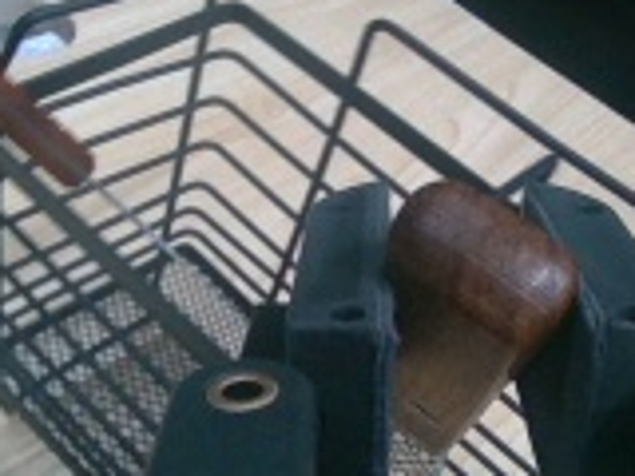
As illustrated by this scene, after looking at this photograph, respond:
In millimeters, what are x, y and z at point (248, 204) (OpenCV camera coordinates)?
(-28, -14, 365)

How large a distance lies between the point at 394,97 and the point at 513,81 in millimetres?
89

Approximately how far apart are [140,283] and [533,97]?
0.372 m

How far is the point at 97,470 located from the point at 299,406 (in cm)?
21.2

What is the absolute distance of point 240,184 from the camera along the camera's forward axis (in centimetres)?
37.4

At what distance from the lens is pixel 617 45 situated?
4.242 feet

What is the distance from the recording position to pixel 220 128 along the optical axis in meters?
0.397

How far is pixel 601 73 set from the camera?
1.328 meters

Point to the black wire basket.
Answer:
(53,287)

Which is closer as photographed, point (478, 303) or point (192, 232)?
point (478, 303)

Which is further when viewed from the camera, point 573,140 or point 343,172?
point 573,140

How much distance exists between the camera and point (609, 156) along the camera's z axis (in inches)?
18.48

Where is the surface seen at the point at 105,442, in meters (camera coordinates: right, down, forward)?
(-0.065, 0.063, 0.272)

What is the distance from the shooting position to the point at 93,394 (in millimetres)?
284

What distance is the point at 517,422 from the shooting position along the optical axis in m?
0.319

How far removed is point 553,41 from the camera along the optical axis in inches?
54.05

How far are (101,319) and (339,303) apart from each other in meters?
0.219

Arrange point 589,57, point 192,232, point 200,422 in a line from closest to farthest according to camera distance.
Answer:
point 200,422 < point 192,232 < point 589,57
